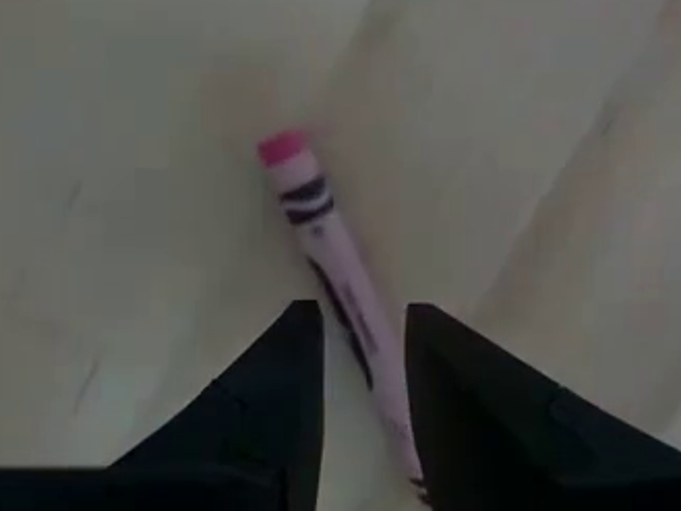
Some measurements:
what depth is the surface at (491,137) at
Give it in mm.
=> Approx. 123 mm
Report the depth value at the surface at (522,129). Give it in mm.
=> Approx. 123 mm
Depth estimate for the surface at (299,118), please. Give it in mm.
=> Approx. 120 mm
the depth at the surface at (632,288) (mm)?
=> Approx. 132 mm
